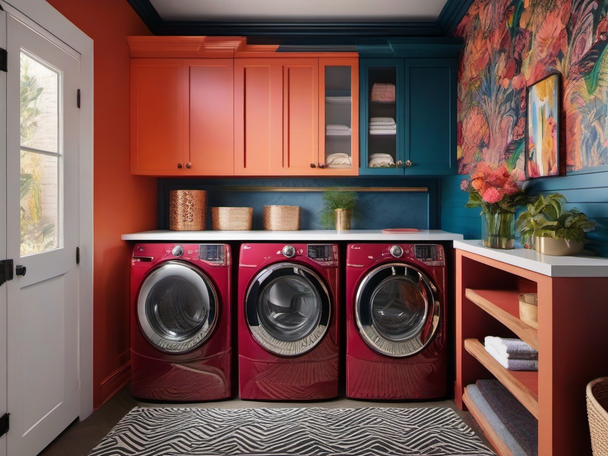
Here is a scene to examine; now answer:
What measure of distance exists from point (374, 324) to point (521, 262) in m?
1.07

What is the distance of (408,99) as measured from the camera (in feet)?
8.63

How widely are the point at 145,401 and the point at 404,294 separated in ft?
5.51

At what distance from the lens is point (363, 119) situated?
2629 mm

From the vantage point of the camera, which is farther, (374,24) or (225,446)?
(374,24)

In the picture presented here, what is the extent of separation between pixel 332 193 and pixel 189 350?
1.44 meters

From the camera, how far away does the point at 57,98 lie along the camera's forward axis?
1836mm

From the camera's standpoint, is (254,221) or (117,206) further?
(254,221)

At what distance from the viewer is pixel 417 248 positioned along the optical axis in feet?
7.43

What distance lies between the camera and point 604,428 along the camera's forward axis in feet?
3.31

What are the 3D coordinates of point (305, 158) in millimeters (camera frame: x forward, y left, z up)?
(2631, -10, 478)

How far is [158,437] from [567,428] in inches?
70.0

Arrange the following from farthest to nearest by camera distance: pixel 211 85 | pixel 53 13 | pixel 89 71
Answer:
1. pixel 211 85
2. pixel 89 71
3. pixel 53 13

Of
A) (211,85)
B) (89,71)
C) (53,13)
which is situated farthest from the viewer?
(211,85)

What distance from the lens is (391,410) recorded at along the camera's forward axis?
2.20 meters

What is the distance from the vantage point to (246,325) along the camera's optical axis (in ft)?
7.45

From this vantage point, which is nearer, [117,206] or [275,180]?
[117,206]

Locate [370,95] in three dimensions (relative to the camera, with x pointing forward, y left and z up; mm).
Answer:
(2637, -454, 911)

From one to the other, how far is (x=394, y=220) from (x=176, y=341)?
70.0 inches

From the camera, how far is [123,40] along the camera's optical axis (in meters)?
2.47

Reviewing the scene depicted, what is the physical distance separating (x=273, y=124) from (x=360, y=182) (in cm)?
81

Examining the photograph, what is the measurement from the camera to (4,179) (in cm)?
150

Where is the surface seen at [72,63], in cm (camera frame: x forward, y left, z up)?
(192, 116, 82)
